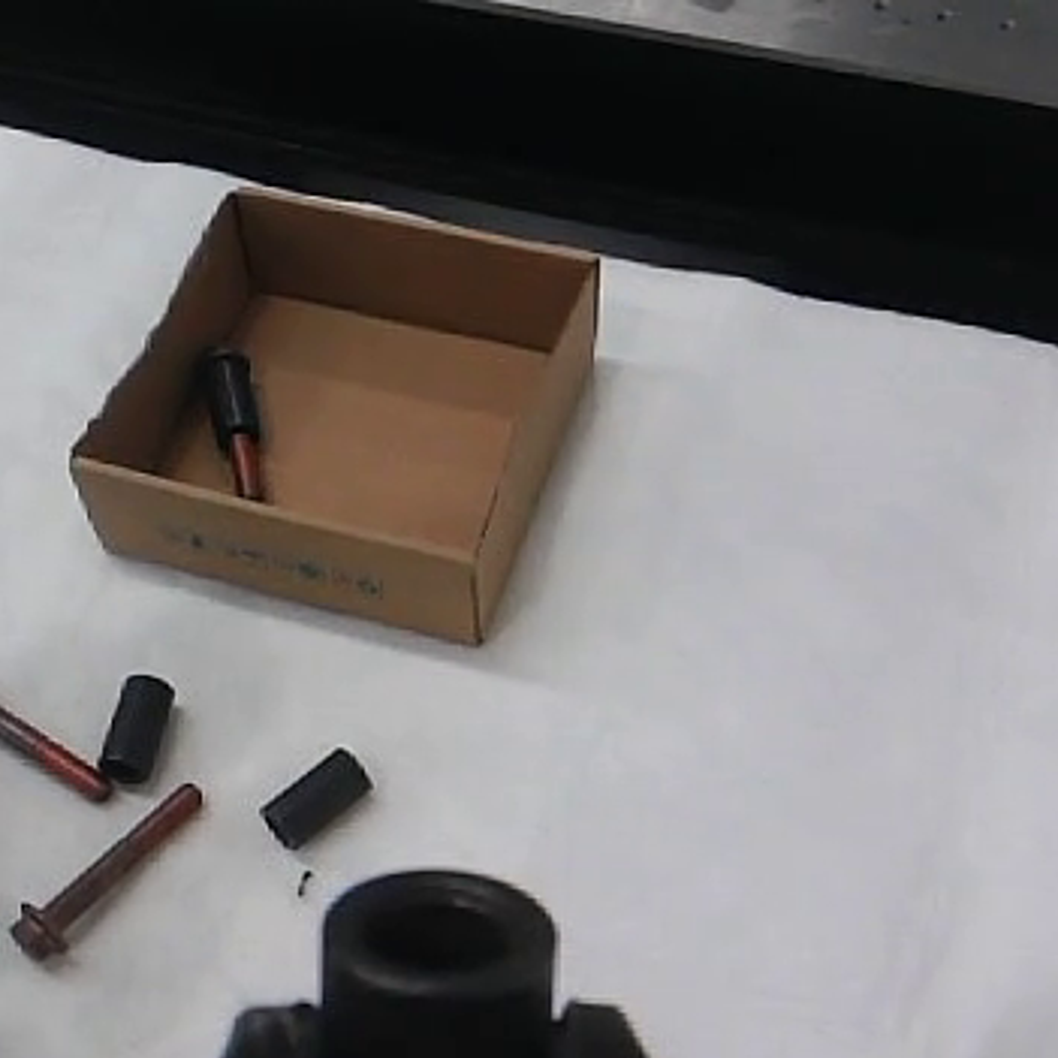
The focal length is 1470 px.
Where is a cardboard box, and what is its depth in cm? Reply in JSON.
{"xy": [423, 354], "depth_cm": 57.3}
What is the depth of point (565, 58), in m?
0.629
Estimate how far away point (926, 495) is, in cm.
52.6
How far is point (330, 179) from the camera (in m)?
0.656
